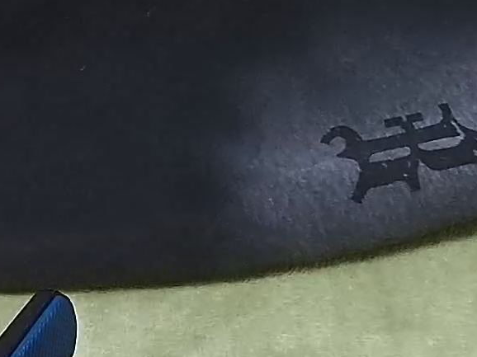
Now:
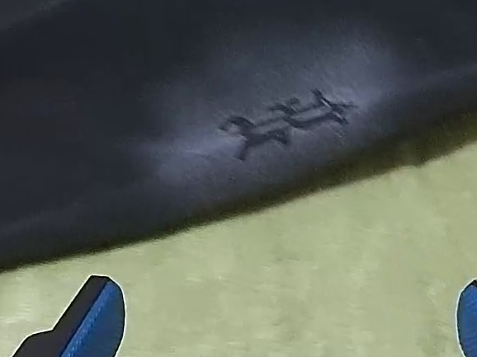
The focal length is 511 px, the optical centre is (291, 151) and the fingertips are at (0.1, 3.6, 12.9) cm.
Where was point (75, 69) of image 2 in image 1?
[138, 35]
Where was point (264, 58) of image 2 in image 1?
[380, 53]
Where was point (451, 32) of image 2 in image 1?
out of view
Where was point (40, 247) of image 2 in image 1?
[87, 271]
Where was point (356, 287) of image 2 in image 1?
out of view
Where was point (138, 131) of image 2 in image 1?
[219, 130]
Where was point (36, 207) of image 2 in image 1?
[85, 217]
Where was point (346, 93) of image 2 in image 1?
out of view
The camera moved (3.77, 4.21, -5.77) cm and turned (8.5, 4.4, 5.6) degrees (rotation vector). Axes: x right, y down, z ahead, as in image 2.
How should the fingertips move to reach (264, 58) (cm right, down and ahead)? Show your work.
Same point in image 1: (380, 53)
Lens distortion: small
Without the rotation = (380, 53) rotated by (-8.5, -4.4, -5.6) degrees = (333, 124)
Parallax in x = 333 - 264 = 69 px
Pixels from centre = 333 - 291 = 42 px
Depth = (focal length * move right - pixels from centre * move ahead) / parallax = (511 * 3.77 - 42 * (-5.77)) / 69 = (1926.47 - (-242.34)) / 69 = 2168.81 / 69 = 31.4 cm
Right of the camera = (x - centre x) * depth / focal length = (264 - 291) * 31.4 / 511 = -1.7 cm
Down from the camera = (y - centre y) * depth / focal length = (58 - 151) * 31.4 / 511 = -5.7 cm
From the fingertips = (right, down, depth) - fingertips = (-1.7, -5.7, 31.4) - (0.1, 3.6, 12.9) = (-1.8, -9.3, 18.5) cm
Would closing now pinch that exact spot? no
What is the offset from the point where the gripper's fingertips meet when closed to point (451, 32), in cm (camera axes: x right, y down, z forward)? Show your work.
Same point in image 1: out of view, so can't triangulate
Depth by eye ~ 29.9 cm
Right of the camera ~ 9.9 cm
Down from the camera ~ -7.4 cm
From the fingertips = (right, down, depth) - fingertips = (9.9, -7.4, 29.9) - (0.1, 3.6, 12.9) = (9.8, -11.0, 17.0) cm
Would closing now pinch that exact spot? no
